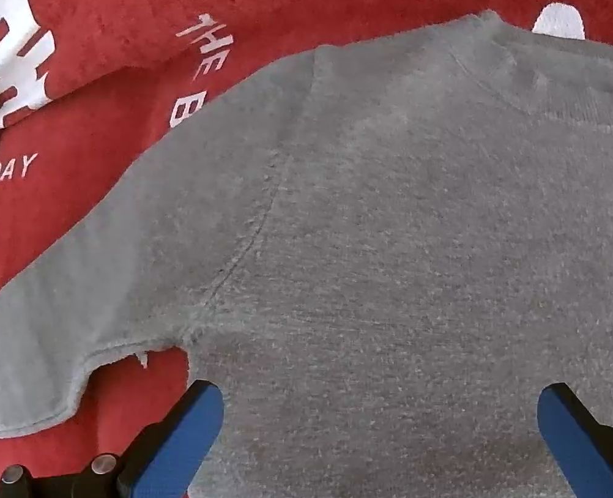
Between the surface at [413, 131] and the surface at [539, 252], the one lying at greater depth is the surface at [413, 131].
Comparing the surface at [459, 440] with the surface at [492, 194], the object at greater depth is the surface at [492, 194].
The estimated depth of the surface at [286, 297] from the camera is 19 cm.
The camera is separated from the surface at [471, 165] by 18 cm.
Taking depth into account, the surface at [471, 165] and the surface at [345, 330] are 11 cm apart.
The surface at [345, 330] is at a depth of 17 cm.
